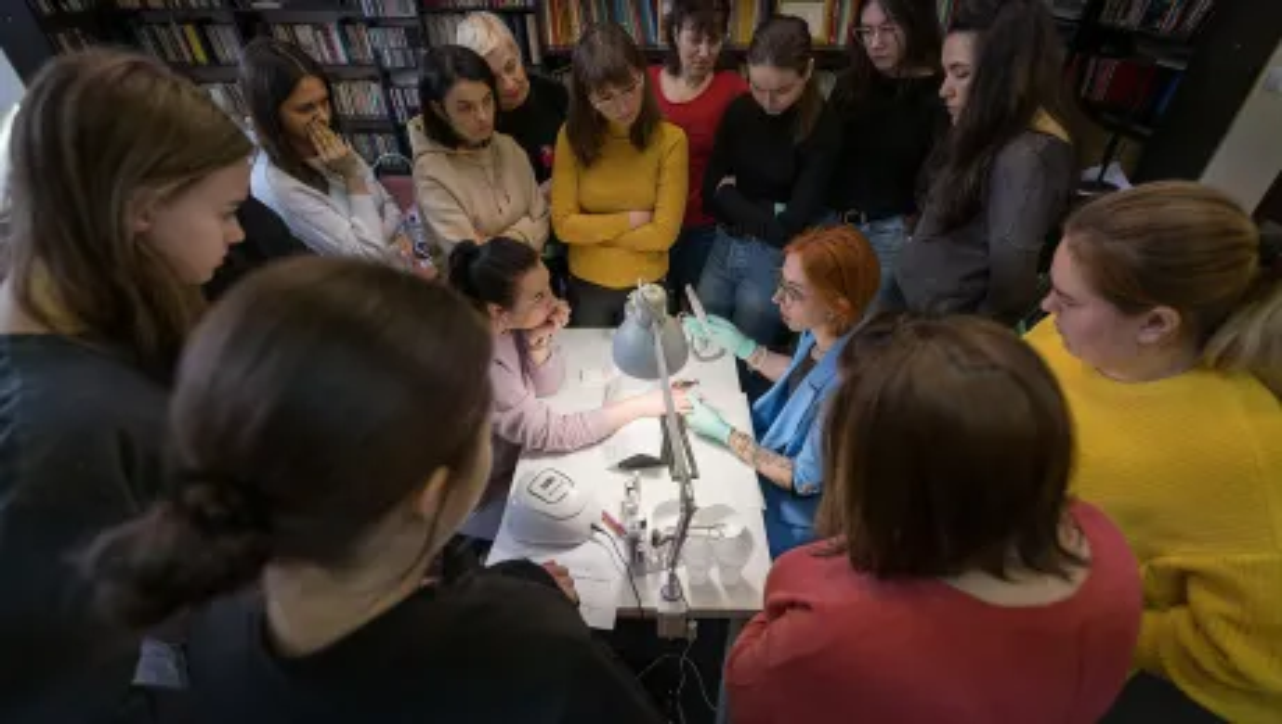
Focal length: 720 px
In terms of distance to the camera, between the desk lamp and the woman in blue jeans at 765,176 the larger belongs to the woman in blue jeans.
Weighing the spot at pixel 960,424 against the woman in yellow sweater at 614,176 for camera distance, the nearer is the spot at pixel 960,424.
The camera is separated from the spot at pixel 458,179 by 1.88 meters.
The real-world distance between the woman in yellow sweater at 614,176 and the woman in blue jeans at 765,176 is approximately 0.42 meters.
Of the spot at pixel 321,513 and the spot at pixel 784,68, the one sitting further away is the spot at pixel 784,68.
